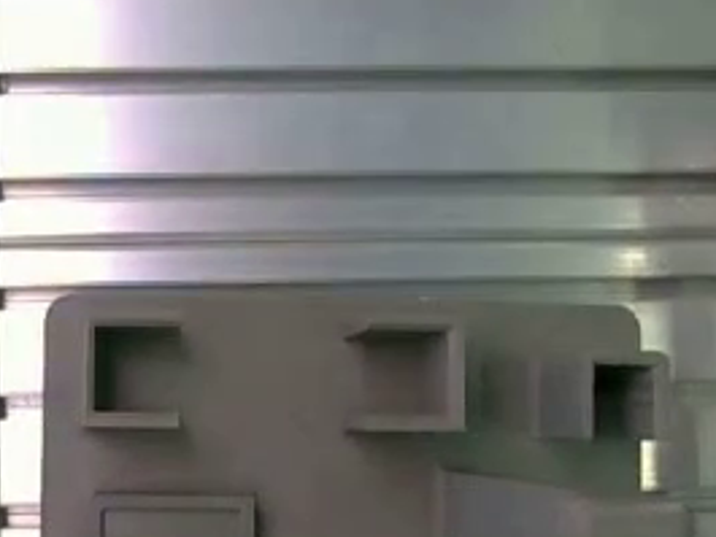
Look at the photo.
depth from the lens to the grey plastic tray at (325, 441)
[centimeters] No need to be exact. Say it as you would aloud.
Thirty-nine centimetres.
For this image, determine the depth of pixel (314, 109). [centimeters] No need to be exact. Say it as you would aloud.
Forty-one centimetres.
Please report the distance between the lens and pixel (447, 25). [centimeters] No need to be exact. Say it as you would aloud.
Forty-two centimetres.
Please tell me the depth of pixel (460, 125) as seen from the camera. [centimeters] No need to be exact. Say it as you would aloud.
Forty-two centimetres.
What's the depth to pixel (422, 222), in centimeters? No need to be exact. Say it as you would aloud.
Forty-one centimetres.
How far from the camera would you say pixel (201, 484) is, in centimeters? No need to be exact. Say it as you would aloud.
Thirty-eight centimetres.
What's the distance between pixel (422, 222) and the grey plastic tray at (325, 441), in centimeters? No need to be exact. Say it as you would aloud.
Nine centimetres.
